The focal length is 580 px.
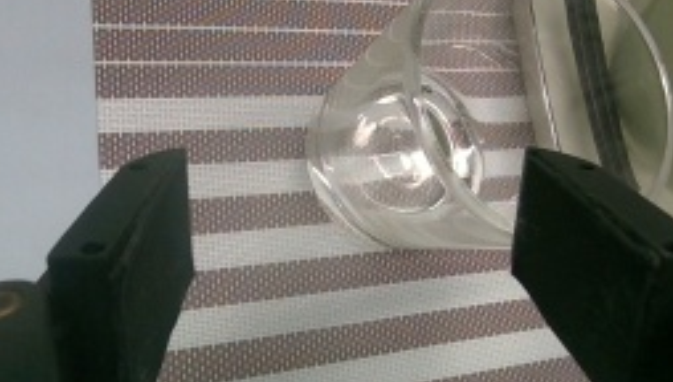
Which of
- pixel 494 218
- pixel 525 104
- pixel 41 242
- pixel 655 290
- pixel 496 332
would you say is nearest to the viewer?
pixel 655 290

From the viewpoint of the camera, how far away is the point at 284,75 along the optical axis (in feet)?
0.66

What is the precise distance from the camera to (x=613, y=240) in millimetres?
82

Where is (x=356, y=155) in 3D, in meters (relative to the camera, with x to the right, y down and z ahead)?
(0.006, -0.012, 0.189)

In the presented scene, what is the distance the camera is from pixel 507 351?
0.710ft

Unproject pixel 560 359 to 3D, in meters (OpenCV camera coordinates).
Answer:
(0.083, 0.062, 0.225)

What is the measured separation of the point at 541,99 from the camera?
23.2cm

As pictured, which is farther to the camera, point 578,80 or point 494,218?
point 578,80

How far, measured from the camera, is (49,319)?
0.215ft

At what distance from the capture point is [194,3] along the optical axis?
0.19 metres

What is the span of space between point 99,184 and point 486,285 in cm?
14.0

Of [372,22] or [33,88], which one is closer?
[33,88]

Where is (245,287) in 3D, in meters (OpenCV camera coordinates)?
(-0.029, 0.031, 0.184)

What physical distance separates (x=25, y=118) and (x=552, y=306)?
0.500 feet

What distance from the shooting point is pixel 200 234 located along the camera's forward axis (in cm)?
18.1

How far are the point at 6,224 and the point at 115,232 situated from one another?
110 mm

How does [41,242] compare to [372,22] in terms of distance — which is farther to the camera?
[372,22]

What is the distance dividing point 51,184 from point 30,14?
55mm

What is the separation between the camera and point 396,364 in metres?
0.20

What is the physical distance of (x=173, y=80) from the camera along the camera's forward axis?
0.608 feet

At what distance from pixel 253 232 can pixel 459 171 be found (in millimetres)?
84

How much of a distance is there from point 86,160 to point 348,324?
0.327 feet

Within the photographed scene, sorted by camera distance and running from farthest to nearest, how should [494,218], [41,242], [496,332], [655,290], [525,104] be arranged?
[525,104], [496,332], [41,242], [494,218], [655,290]
